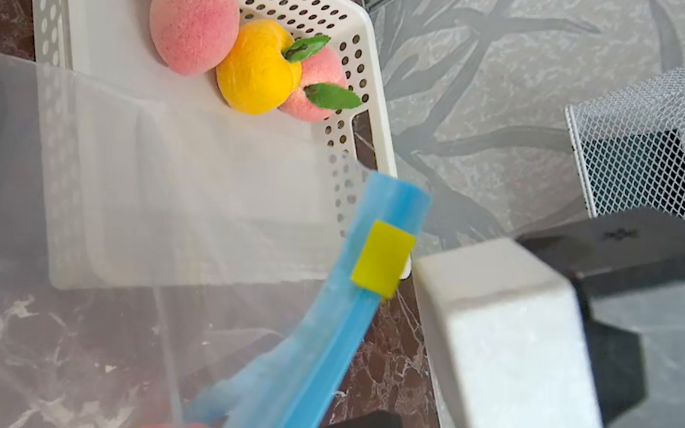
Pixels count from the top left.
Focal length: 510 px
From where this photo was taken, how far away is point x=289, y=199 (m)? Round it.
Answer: About 0.51m
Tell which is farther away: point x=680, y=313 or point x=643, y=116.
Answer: Point x=643, y=116
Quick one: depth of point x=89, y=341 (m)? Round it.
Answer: About 0.30m
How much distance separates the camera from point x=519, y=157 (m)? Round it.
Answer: About 0.73m
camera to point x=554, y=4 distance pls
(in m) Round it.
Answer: About 0.72m
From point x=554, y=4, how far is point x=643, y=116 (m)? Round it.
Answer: About 0.19m
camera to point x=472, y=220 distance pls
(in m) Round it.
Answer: About 0.76m
